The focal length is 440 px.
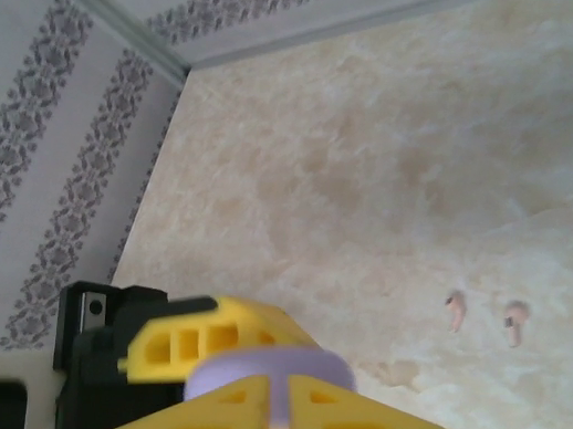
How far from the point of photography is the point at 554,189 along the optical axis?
0.385m

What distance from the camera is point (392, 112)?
521 millimetres

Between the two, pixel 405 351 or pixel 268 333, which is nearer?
pixel 268 333

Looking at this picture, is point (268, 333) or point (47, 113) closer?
point (268, 333)

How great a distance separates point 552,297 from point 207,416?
14.45 inches

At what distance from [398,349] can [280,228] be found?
0.214 meters

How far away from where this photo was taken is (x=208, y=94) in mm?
767

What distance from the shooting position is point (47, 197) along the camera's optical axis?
0.703 meters

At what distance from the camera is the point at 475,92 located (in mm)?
468

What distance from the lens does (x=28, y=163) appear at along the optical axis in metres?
0.679

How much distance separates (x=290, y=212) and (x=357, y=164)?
0.103m

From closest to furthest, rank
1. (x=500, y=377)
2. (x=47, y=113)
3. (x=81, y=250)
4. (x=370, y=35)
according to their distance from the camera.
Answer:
(x=500, y=377)
(x=370, y=35)
(x=47, y=113)
(x=81, y=250)

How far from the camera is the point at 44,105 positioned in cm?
69.5

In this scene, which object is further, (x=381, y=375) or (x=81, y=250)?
(x=81, y=250)

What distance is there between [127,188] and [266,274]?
1.355 feet

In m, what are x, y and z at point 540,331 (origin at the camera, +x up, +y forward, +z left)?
(-0.094, 0.349, -0.205)

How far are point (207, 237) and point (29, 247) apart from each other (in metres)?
0.305

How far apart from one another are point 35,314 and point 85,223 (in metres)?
0.170

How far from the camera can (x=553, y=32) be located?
17.45 inches

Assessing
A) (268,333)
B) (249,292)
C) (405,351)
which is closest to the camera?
(268,333)

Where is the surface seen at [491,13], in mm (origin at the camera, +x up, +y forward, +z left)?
(223, 494, -228)

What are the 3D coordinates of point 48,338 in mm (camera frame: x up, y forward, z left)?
(-209, 709, 400)

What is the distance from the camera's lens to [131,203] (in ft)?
2.702
